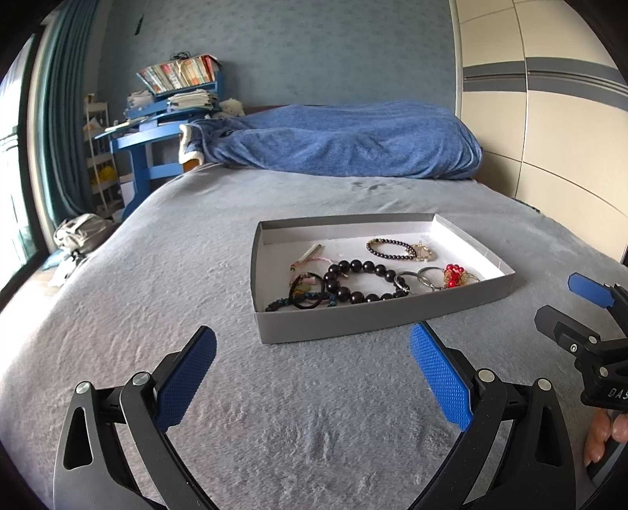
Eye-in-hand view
- In this picture, how far from the camera is pixel (307, 389) (centimeters)?
- 15.3 centimeters
- How much distance separates the camera from the grey blanket seen at (196, 274) (centimeters)?
- 27.4 centimeters
- i need the depth for pixel (171, 132)
Report lengths in centimeters.
- 109.9 centimeters
- Given pixel (359, 399) and the blue duvet seen at (341, 141), return the one farther from the camera.
- the blue duvet seen at (341, 141)
- From where this photo was taken, how far away is pixel (210, 197) (centimeters)?
- 56.6 centimeters
- Along the viewing direction, how far away is the gold clip seen at (309, 252) (centimeters)?
- 31.3 centimeters
- How far from the blue duvet seen at (341, 141) is the shallow grey tray seen at (376, 320) (centimeters)?
- 91.6 centimeters
- Depth reading at the shallow grey tray seen at (376, 320) (centimeters)?
- 19.3 centimeters
